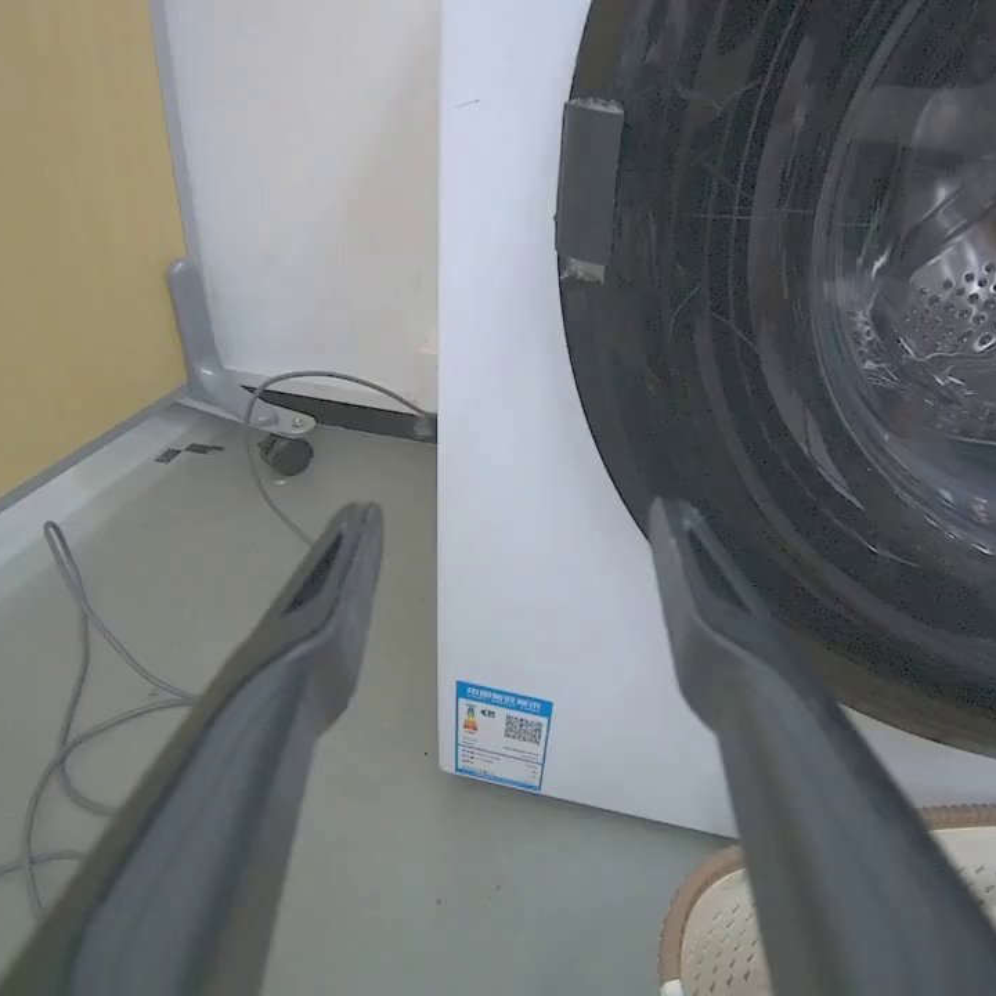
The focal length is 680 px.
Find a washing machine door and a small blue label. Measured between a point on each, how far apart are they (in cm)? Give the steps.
Washing machine door: pixel (703, 414), depth ≈ 28.6 cm
Small blue label: pixel (502, 733), depth ≈ 47.7 cm
Offset across the image ≈ 22.8 cm
Depth offset = 47.7 − 28.6 = 19.1 cm
Straight-line distance = √(offset across the image² + depth offset²) = √(22.8² + 19.1²) = 29.7 cm
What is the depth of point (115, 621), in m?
0.67
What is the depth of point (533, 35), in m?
0.25
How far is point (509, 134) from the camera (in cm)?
26.5
